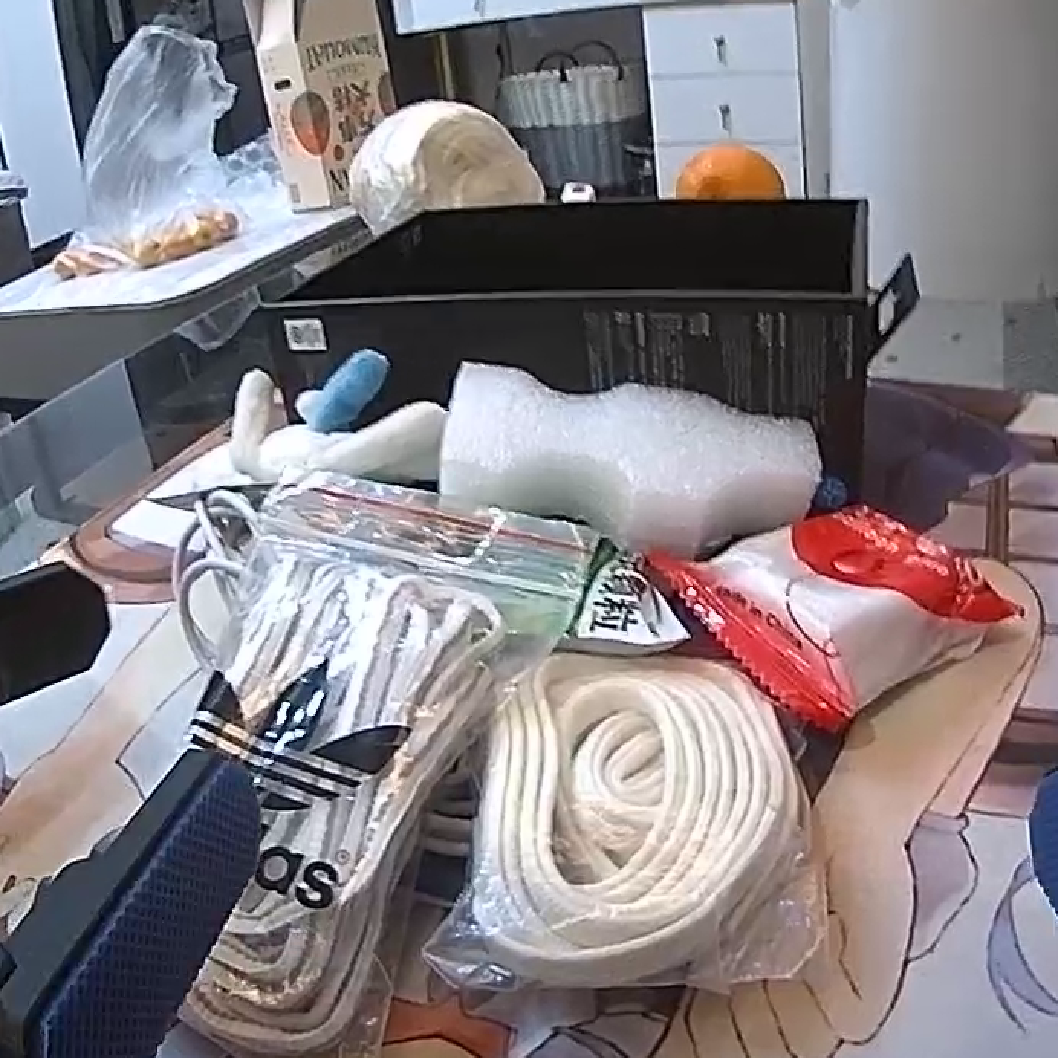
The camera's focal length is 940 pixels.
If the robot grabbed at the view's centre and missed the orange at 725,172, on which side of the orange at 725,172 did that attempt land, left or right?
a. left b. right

a

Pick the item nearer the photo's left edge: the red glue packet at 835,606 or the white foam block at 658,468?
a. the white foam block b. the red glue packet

a

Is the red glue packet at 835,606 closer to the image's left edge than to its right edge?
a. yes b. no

b

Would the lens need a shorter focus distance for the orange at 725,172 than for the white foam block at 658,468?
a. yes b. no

b

